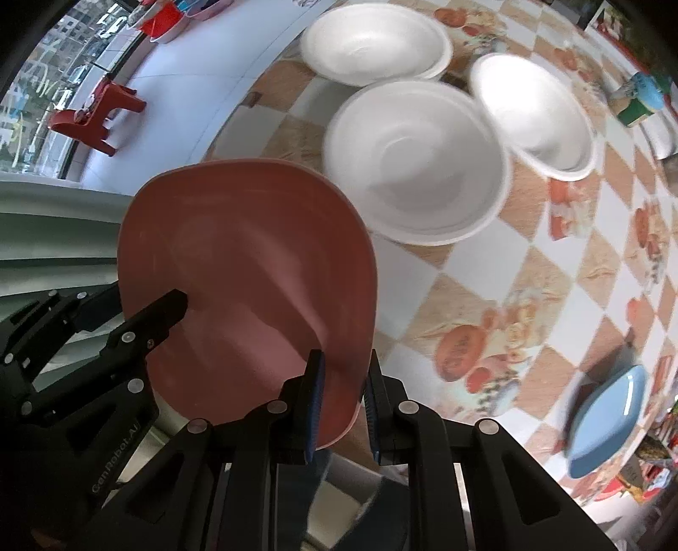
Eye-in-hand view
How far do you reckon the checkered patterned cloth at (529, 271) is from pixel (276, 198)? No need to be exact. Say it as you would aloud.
Twenty centimetres
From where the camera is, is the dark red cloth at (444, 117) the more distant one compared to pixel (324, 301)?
No dark red cloth visible
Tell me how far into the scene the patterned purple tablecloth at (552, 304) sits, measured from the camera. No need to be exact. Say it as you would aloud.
No patterned purple tablecloth in this image
